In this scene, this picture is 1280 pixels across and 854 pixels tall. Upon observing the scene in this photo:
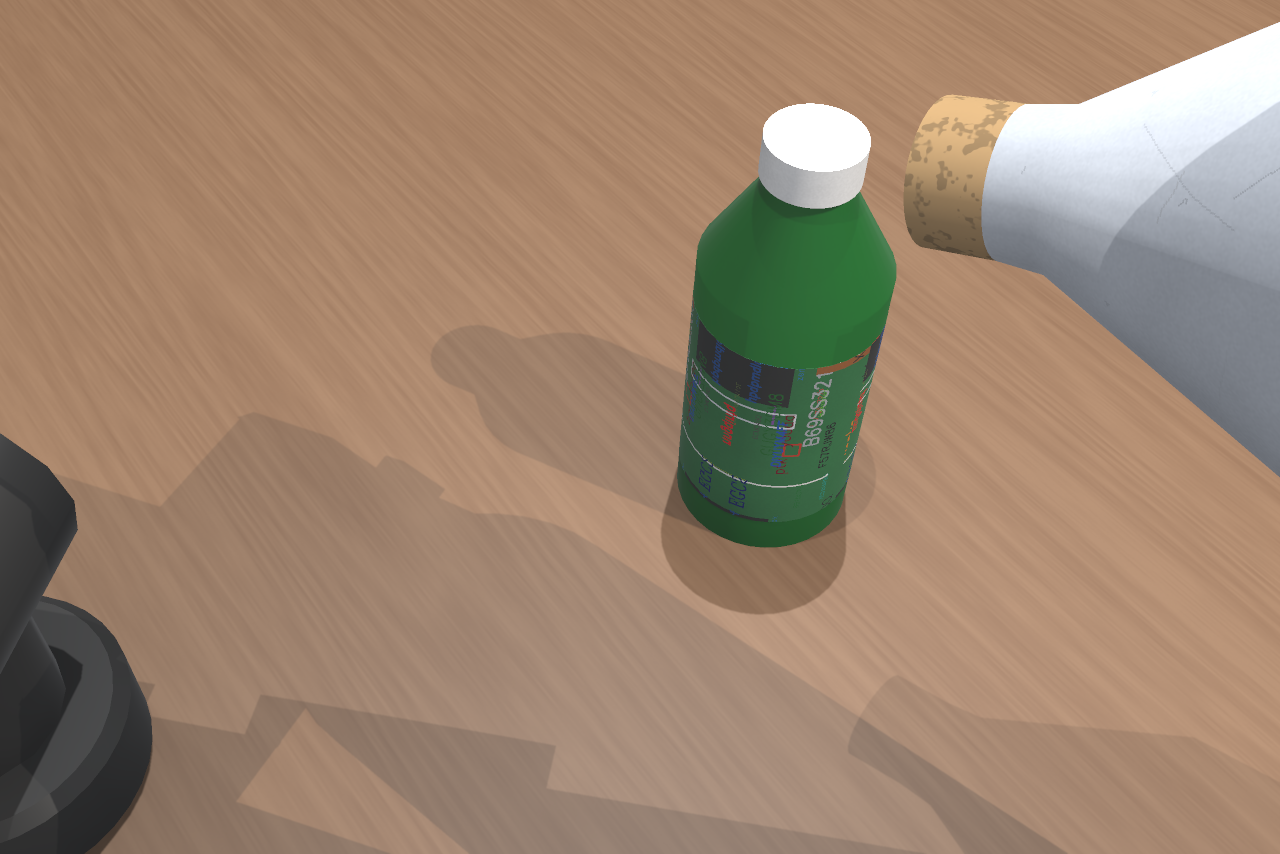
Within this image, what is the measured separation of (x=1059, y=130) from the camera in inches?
9.73

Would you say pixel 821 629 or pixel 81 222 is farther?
pixel 81 222

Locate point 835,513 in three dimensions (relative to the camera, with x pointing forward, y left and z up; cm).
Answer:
(49.0, -6.9, -3.0)

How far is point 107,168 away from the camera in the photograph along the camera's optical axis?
0.600 meters

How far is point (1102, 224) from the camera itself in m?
0.233

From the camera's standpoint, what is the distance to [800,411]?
428 millimetres

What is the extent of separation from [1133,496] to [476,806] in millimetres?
258

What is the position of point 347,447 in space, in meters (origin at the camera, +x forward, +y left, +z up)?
(0.505, 0.106, -0.007)

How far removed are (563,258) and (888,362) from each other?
0.139 m

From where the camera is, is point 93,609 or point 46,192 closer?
point 93,609

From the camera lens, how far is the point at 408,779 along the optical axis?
42.2cm

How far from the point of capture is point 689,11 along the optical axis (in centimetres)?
69.2

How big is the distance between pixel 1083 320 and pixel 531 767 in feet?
0.954

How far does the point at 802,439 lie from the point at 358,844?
0.181 m

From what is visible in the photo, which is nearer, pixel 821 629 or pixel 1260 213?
pixel 1260 213

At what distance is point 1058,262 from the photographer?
0.811 ft

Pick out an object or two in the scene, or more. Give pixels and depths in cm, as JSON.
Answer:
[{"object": "bottle", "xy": [784, 335], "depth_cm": 40.3}]

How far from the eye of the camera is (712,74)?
0.659 m
